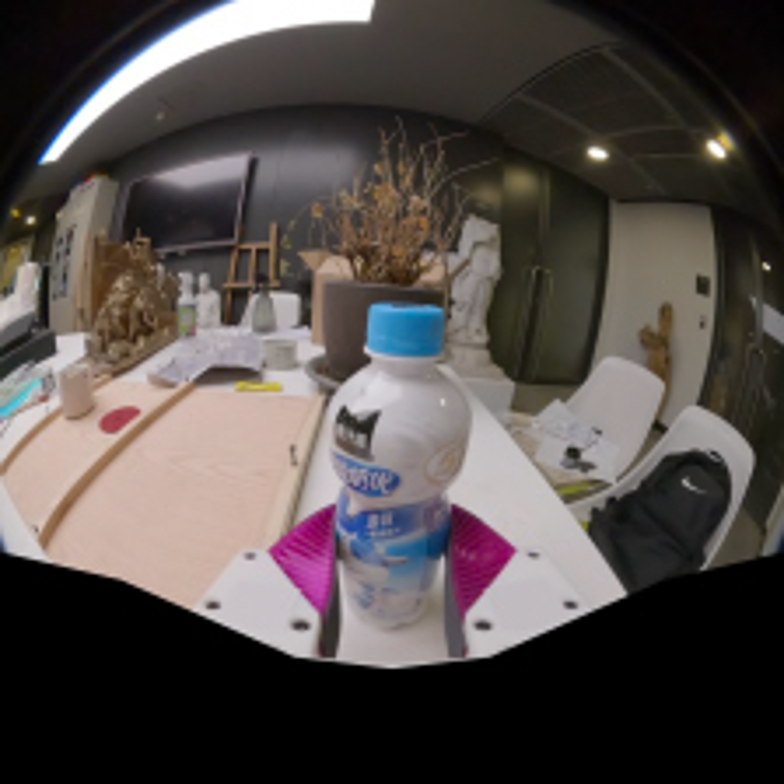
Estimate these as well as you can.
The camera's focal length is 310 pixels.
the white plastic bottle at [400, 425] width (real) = 4.2 centimetres
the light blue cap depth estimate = 9.4 centimetres
